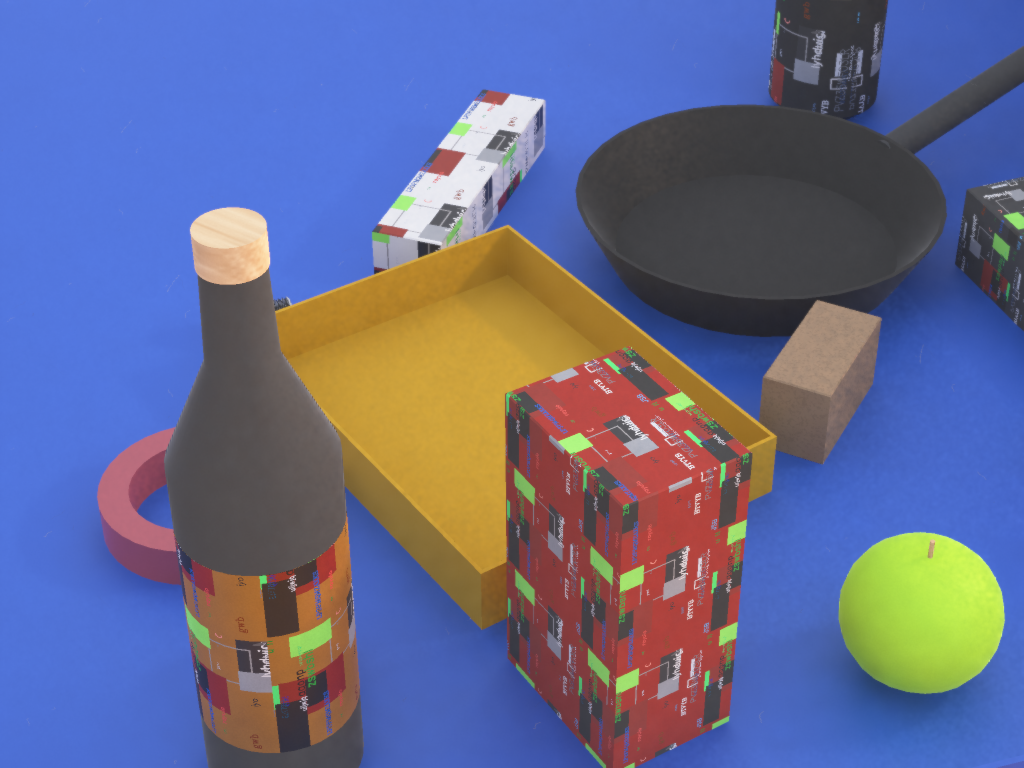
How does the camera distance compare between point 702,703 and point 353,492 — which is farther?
point 353,492

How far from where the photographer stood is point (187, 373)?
119.7 centimetres

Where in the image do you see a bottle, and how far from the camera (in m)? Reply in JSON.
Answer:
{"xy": [261, 528], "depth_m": 0.816}

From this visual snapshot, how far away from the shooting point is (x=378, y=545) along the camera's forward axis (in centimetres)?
107.1

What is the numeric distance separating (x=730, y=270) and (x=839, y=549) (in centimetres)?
26.9

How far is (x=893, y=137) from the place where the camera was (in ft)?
4.367

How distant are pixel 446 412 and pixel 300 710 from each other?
0.309 meters

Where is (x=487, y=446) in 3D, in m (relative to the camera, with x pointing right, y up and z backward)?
(-0.014, -0.036, -1.134)

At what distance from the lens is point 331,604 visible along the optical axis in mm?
863

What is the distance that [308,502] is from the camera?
820 millimetres

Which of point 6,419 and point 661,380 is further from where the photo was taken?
point 6,419

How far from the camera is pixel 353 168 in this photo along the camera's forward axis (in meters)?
1.390

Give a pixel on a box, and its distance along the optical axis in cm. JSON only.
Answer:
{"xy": [463, 179], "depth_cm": 130.1}

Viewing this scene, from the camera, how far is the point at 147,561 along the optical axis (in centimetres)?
104.2

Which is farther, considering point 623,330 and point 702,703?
point 623,330

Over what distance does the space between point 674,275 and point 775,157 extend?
152mm

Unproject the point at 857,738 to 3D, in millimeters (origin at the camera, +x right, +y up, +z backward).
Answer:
(169, -173, -956)

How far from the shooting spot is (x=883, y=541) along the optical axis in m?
0.975

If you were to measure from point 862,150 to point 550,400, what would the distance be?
1.734 feet
